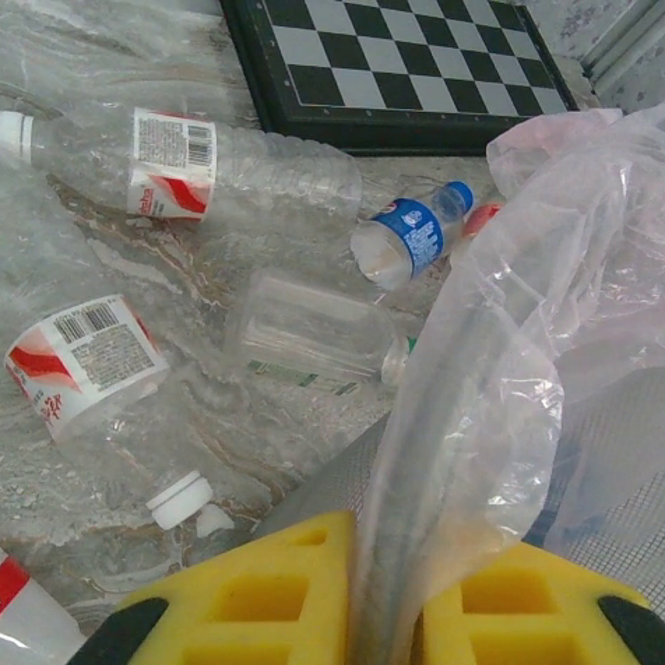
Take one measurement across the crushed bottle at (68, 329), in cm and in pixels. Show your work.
True size ≈ 6.4 cm
Opposite edges: (12, 374), (116, 292)
Apparent size = √((116 - 12)² + (374 - 292)²) = 132 px
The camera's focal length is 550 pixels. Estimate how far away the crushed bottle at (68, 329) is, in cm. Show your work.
Depth = focal length × true size / apparent size = 550 × 6.4 / 132 = 26.7 cm
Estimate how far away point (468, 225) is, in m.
0.46
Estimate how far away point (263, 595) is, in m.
0.07
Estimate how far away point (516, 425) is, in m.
0.07
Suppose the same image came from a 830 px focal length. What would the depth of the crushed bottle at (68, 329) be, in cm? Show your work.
Depth = focal length × true size / apparent size = 830 × 6.4 / 132 = 40.2 cm
